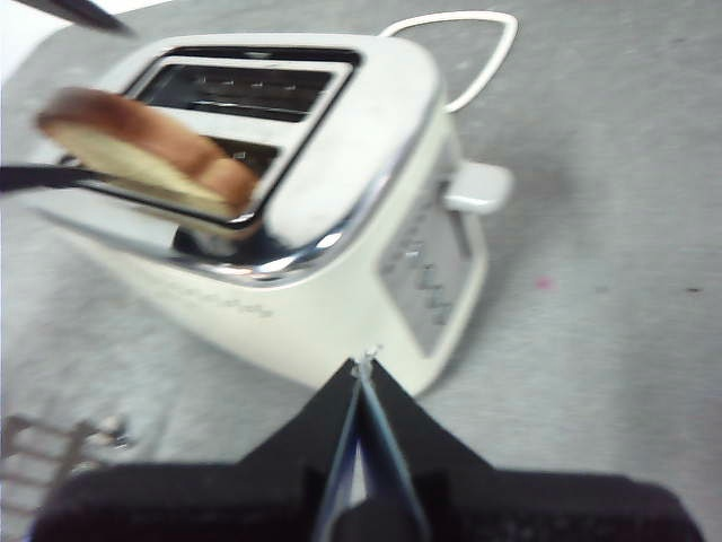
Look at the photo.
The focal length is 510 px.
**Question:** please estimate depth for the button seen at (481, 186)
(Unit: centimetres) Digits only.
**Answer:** 25.5

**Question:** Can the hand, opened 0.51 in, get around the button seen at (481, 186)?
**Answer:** No.

